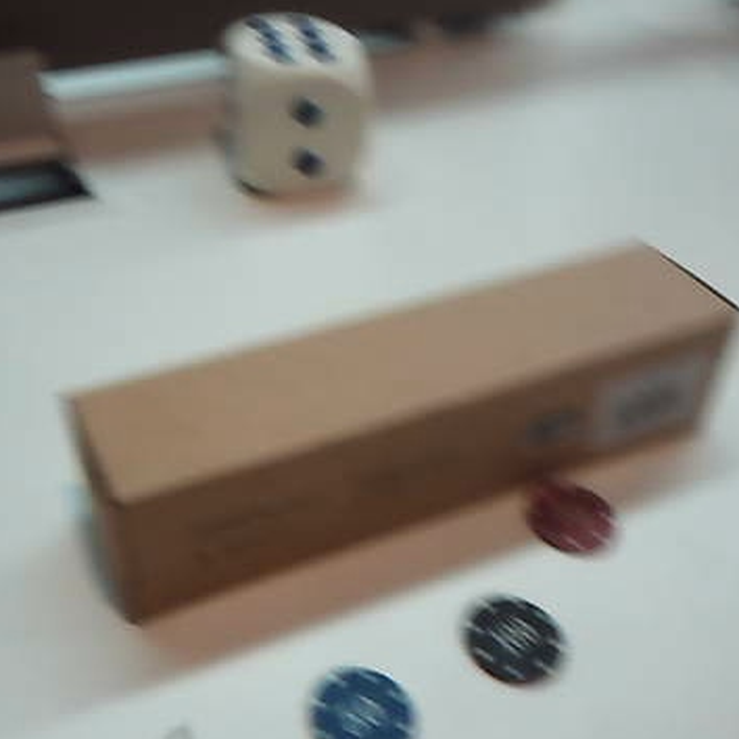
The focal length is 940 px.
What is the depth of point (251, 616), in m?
0.375
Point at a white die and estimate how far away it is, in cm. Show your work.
Position in the image: (297, 105)
Opposite edges: (293, 16), (304, 189)
Size in the image = sqrt((304 - 293)**2 + (189 - 16)**2) = 173 px
Actual size ~ 10.8 cm
Distance from the camera = focal length * actual size / size in the image = 940 * 10.8 / 173 = 58.7 cm
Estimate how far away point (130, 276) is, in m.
0.538
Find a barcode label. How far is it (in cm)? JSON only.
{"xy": [650, 401], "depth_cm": 42.6}
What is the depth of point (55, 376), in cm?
47.5
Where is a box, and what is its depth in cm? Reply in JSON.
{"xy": [247, 464], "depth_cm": 34.3}
